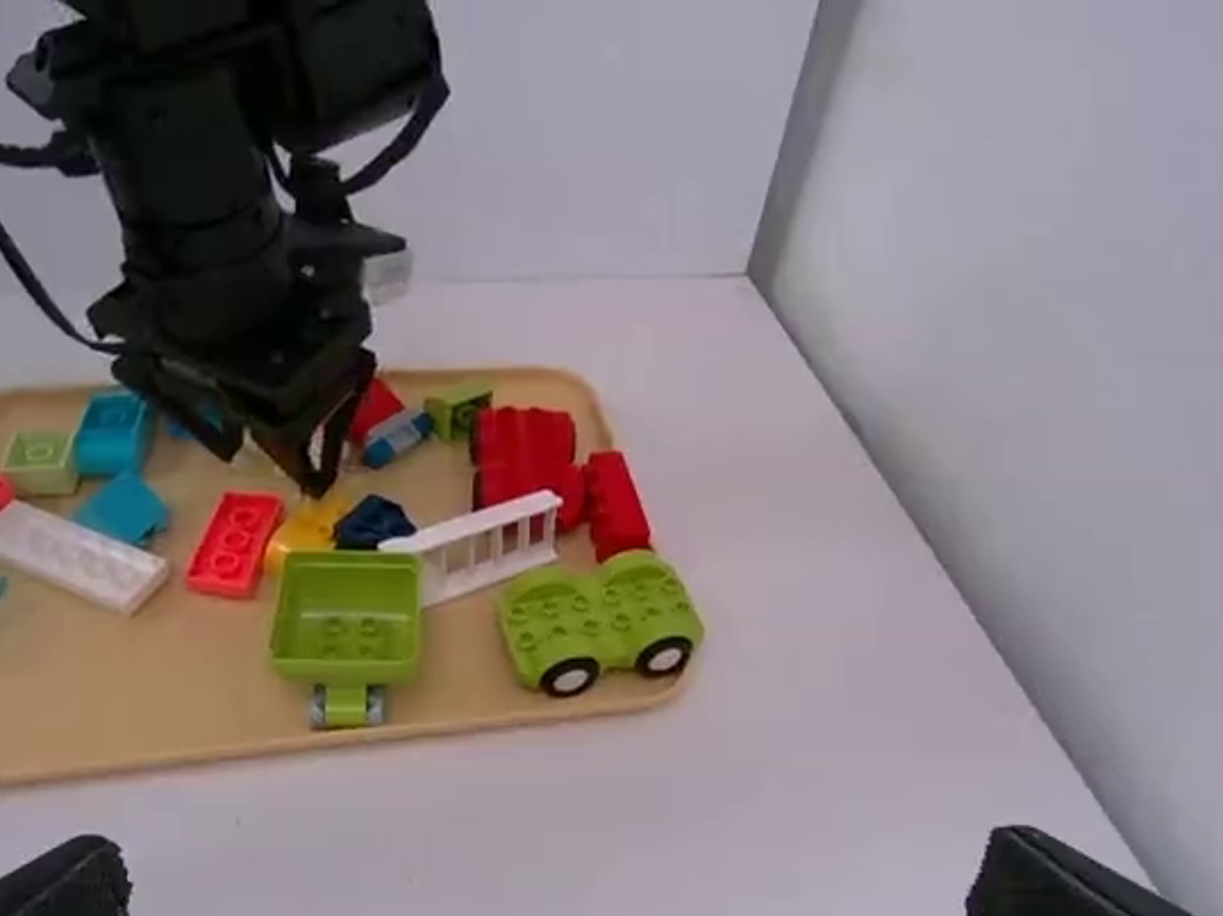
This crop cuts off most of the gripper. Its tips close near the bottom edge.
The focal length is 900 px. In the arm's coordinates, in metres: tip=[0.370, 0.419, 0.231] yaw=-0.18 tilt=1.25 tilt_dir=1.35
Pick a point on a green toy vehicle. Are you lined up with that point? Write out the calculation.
Green toy vehicle: at (576, 626)
Where the gripper would land if it went straight down: below the picture
Gap right in the picture ≈ 0.036 m
Gap up in the picture ≈ 0.237 m
Picture right, in the arm's axes = (cos(yaw), sin(yaw)) = (cos(-0.18), sin(-0.18)) = (0.984, -0.179)
Picture up, in the arm's axes = (-sin(yaw), cos(yaw)) = (0.179, 0.984)
Move = gap right × picture right + gap up × picture up = 0.036 × (0.984, -0.179) + 0.237 × (0.179, 0.984) = (0.078, 0.227) m
Target = tip + move = (0.370, 0.419) + (0.078, 0.227) = (0.448, 0.646) m
Length of the move = √(0.078² + 0.227²) = 0.240 m
Lined up (within 0.02 m)? 0.240 ≥ 0.02, so no
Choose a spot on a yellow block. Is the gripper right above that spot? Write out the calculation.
Yellow block: at (308, 528)
Where the gripper would land if it went straight down: below the picture
Gap right in the picture ≈ -0.101 m
Gap up in the picture ≈ 0.295 m
Picture right, in the arm's axes = (cos(yaw), sin(yaw)) = (cos(-0.18), sin(-0.18)) = (0.984, -0.179)
Picture up, in the arm's axes = (-sin(yaw), cos(yaw)) = (0.179, 0.984)
Move = gap right × picture right + gap up × picture up = -0.101 × (0.984, -0.179) + 0.295 × (0.179, 0.984) = (-0.047, 0.308) m
Target = tip + move = (0.370, 0.419) + (-0.047, 0.308) = (0.323, 0.727) m
Length of the move = √((-0.047)² + 0.308²) = 0.312 m
Lined up (within 0.02 m)? 0.312 ≥ 0.02, so no
